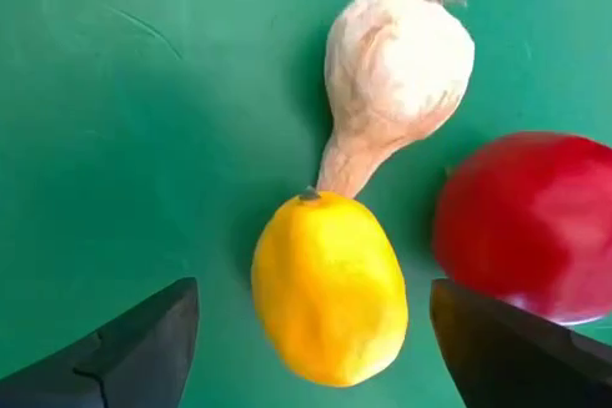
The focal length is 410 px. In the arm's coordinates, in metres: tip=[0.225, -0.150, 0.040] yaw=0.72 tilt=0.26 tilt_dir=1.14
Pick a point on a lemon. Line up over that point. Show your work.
Lemon: pixel (330, 290)
Where the gripper would land: (310, 290)
Gap right in the picture ≈ 0.006 m
Gap up in the picture ≈ 0.000 m
Picture right, in the arm's axes = (cos(yaw), sin(yaw)) = (cos(0.72), sin(0.72)) = (0.752, 0.659)
Picture up, in the arm's axes = (-sin(yaw), cos(yaw)) = (-0.659, 0.752)
Move = gap right · picture right + gap up · picture up = 0.006 · (0.752, 0.659) + 0.000 · (-0.659, 0.752) = (0.005, 0.004) m
Target = tip + move = (0.225, -0.150) + (0.005, 0.004) = (0.230, -0.146) m
Distance to move = √(0.005² + 0.004²) = 0.006 m
Lined up to begin with (within 0.02 m)? 0.006 < 0.02, so yes
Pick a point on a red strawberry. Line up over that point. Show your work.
Red strawberry: pixel (546, 225)
Where the gripper would land: (310, 290)
Gap right in the picture ≈ 0.073 m
Gap up in the picture ≈ 0.015 m
Picture right, in the arm's axes = (cos(yaw), sin(yaw)) = (cos(0.72), sin(0.72)) = (0.752, 0.659)
Picture up, in the arm's axes = (-sin(yaw), cos(yaw)) = (-0.659, 0.752)
Move = gap right · picture right + gap up · picture up = 0.073 · (0.752, 0.659) + 0.015 · (-0.659, 0.752) = (0.045, 0.059) m
Target = tip + move = (0.225, -0.150) + (0.045, 0.059) = (0.270, -0.091) m
Distance to move = √(0.045² + 0.059²) = 0.074 m
Lined up to begin with (within 0.02 m)? 0.074 ≥ 0.02, so no
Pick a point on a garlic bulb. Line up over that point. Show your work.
Garlic bulb: pixel (394, 75)
Where the gripper would land: (310, 290)
Gap right in the picture ≈ 0.023 m
Gap up in the picture ≈ 0.057 m
Picture right, in the arm's axes = (cos(yaw), sin(yaw)) = (cos(0.72), sin(0.72)) = (0.752, 0.659)
Picture up, in the arm's axes = (-sin(yaw), cos(yaw)) = (-0.659, 0.752)
Move = gap right · picture right + gap up · picture up = 0.023 · (0.752, 0.659) + 0.057 · (-0.659, 0.752) = (-0.020, 0.058) m
Target = tip + move = (0.225, -0.150) + (-0.020, 0.058) = (0.205, -0.092) m
Distance to move = √((-0.020)² + 0.058²) = 0.061 m
Lined up to begin with (within 0.02 m)? 0.061 ≥ 0.02, so no
